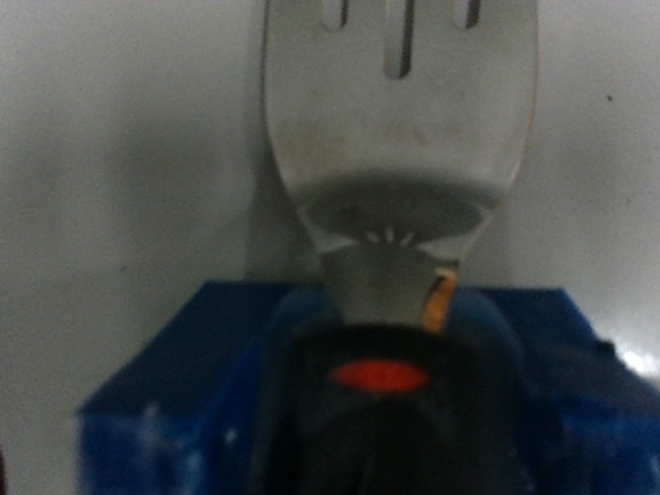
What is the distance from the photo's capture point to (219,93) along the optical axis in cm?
10.5

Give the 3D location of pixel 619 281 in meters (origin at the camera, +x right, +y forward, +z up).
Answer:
(0.043, 0.097, -0.005)

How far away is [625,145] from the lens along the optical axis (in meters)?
0.099

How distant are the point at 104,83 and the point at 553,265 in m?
0.079

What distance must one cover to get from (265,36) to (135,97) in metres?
0.024

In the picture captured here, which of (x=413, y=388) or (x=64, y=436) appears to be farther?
(x=64, y=436)

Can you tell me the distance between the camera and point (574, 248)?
98 mm

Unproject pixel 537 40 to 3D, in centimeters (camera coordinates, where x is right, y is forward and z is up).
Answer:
(3.1, 10.1, 3.3)

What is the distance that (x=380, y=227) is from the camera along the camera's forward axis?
92 millimetres

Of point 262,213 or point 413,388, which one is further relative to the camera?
point 262,213

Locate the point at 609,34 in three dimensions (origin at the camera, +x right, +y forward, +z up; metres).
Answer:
(0.043, 0.102, 0.034)

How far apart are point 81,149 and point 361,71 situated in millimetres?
48

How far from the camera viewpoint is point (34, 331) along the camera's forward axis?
0.338 ft

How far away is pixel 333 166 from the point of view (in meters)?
0.097

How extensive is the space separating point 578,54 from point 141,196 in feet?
0.244

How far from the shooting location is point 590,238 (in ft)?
0.322

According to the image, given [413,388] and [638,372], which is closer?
[413,388]

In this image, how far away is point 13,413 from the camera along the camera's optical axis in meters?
0.102

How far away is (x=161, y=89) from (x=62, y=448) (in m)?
0.060

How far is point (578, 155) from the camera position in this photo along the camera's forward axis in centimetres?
10.0
